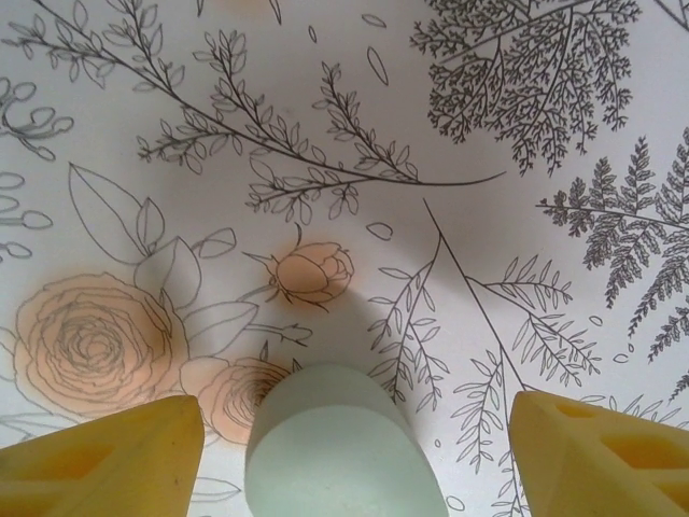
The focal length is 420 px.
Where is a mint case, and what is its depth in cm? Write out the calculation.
Location: (339, 442)
Endpoints: (249, 440), (416, 440)
Size in the image = 416 - 249 = 167 px
Real size ≈ 3.8 cm
Depth = focal length · real size / size in the image = 420 · 3.8 / 167 = 9.6 cm
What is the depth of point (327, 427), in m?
0.09
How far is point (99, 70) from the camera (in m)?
0.09
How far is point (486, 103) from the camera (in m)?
0.10
